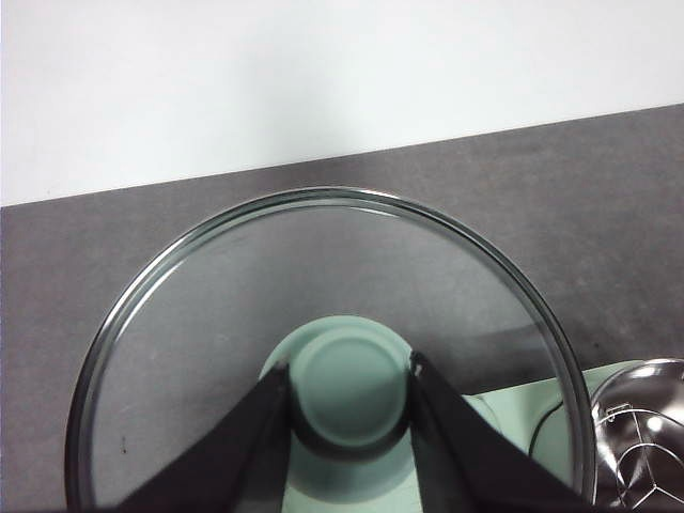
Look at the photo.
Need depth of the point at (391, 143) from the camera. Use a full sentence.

As far as I can tell, the point at (391, 143) is 596 millimetres from the camera.

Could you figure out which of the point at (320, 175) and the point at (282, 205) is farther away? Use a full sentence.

Comparing the point at (320, 175) with the point at (282, 205), the object at greater depth is the point at (320, 175).

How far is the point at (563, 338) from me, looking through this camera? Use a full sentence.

The camera is separated from the point at (563, 338) by 158 millimetres.

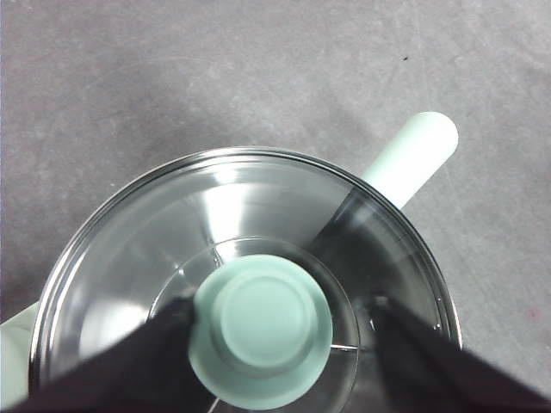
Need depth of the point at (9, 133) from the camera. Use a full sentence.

As far as I can tell, the point at (9, 133) is 325 millimetres from the camera.

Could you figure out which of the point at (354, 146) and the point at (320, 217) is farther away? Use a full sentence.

Comparing the point at (354, 146) with the point at (320, 217), the object at greater depth is the point at (354, 146).

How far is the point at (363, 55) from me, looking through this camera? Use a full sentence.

The camera is separated from the point at (363, 55) by 394 millimetres.

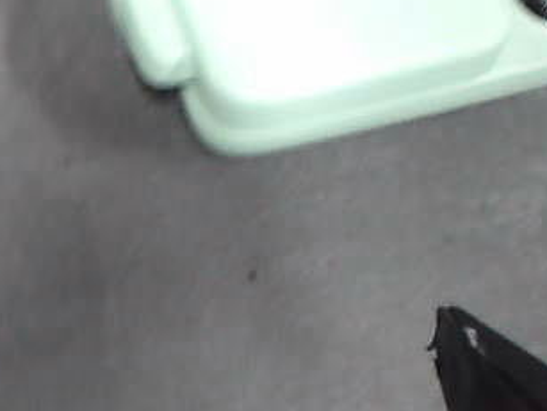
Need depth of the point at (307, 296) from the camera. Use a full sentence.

As far as I can tell, the point at (307, 296) is 434 millimetres from the camera.

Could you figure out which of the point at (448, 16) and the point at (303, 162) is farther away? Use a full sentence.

Comparing the point at (448, 16) with the point at (303, 162), the object at greater depth is the point at (303, 162).

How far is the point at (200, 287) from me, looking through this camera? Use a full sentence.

The camera is separated from the point at (200, 287) by 429 millimetres.

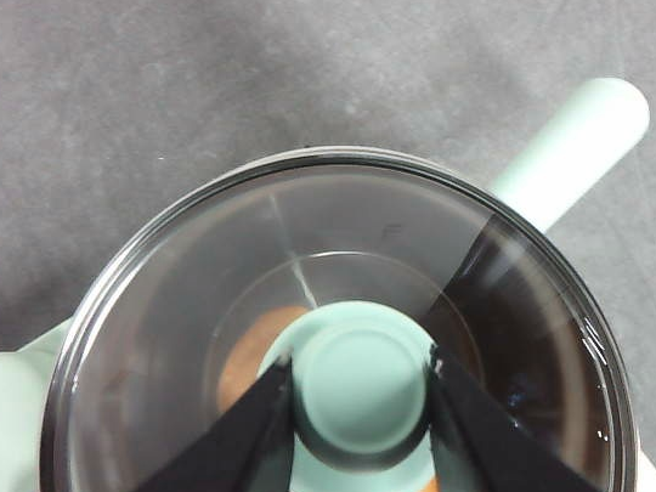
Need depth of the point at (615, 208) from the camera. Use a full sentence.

As far as I can tell, the point at (615, 208) is 325 millimetres from the camera.

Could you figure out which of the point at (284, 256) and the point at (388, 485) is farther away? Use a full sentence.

Comparing the point at (284, 256) with the point at (388, 485), the object at greater depth is the point at (284, 256).

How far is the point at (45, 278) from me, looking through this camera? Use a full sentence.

The camera is separated from the point at (45, 278) by 320 millimetres.

